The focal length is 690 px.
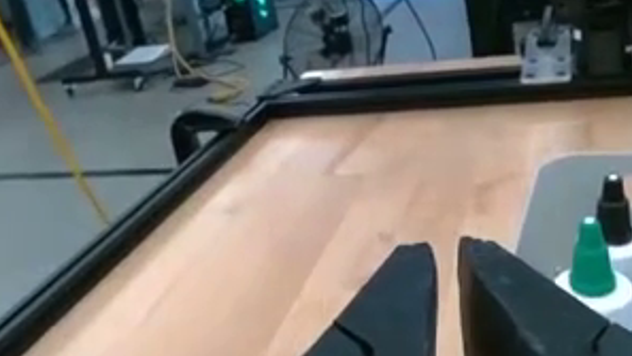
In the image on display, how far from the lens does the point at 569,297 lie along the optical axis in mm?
81

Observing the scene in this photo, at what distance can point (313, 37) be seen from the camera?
339.5cm

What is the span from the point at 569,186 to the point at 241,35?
4.244 meters

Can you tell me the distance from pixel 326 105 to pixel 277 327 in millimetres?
376

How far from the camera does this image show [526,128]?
24.63 inches

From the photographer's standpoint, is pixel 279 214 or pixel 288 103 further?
pixel 288 103

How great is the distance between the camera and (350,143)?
0.672 meters

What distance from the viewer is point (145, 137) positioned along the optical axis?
10.870ft

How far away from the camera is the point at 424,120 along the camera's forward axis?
2.264 feet

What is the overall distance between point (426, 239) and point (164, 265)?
0.629 feet

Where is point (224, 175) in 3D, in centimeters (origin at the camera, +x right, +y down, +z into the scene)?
(-8.4, -0.3, 65.7)

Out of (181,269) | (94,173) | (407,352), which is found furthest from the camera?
(94,173)

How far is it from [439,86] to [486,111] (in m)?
0.075

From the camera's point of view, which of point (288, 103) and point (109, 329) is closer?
point (109, 329)

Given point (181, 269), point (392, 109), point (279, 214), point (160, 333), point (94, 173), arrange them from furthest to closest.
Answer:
point (94, 173)
point (392, 109)
point (279, 214)
point (181, 269)
point (160, 333)

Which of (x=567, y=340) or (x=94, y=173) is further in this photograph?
(x=94, y=173)

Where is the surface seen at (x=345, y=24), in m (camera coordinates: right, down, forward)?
(0.151, -0.757, 3.362)

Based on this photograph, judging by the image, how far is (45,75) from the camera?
4.546 m

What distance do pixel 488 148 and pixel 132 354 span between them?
1.116ft

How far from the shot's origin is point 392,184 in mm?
570

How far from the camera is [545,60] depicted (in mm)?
695

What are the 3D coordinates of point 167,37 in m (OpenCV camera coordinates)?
(-0.945, -0.904, 4.460)

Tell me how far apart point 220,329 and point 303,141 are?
0.295 m
